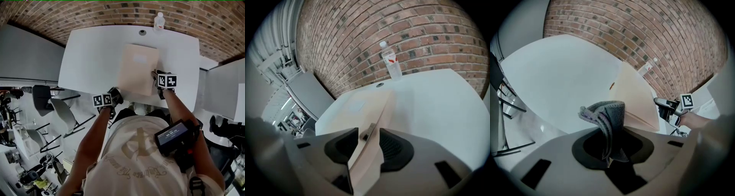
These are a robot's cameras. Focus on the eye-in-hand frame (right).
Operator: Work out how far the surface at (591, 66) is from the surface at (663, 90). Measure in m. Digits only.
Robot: 0.937
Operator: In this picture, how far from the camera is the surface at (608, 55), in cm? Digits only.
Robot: 40.6
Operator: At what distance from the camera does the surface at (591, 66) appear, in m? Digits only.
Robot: 0.248
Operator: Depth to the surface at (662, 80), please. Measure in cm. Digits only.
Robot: 55.6
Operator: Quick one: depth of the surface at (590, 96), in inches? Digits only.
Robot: 7.1
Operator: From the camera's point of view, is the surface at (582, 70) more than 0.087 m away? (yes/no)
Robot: Yes.
